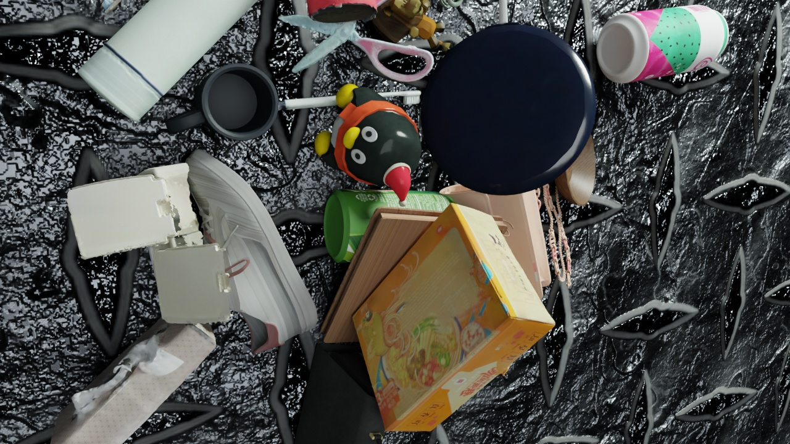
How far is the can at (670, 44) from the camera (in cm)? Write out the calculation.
Edges: (596, 53), (728, 30)
Physical size ≈ 18.0 cm
Size in the image = √((728 - 596)² + (53 - 30)²) = 134 px
Focal length ≈ 570 px
Distance = focal length × physical size / size in the image = 570 × 18.0 / 134 = 76.6 cm
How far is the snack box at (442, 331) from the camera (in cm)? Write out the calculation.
Edges: (375, 399), (519, 264)
Physical size ≈ 20.3 cm
Size in the image = √((519 - 375)² + (399 - 264)²) = 197 px
Distance = focal length × physical size / size in the image = 570 × 20.3 / 197 = 58.7 cm
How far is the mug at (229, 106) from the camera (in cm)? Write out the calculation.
Edges: (166, 121), (274, 121)
Physical size ≈ 10.7 cm
Size in the image = 274 - 166 = 108 px
Distance = focal length × physical size / size in the image = 570 × 10.7 / 108 = 56.5 cm
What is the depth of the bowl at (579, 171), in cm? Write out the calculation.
Edges: (594, 144), (557, 189)
Physical size ≈ 7.8 cm
Size in the image = √((594 - 557)² + (189 - 144)²) = 58 px
Distance = focal length × physical size / size in the image = 570 × 7.8 / 58 = 76.7 cm
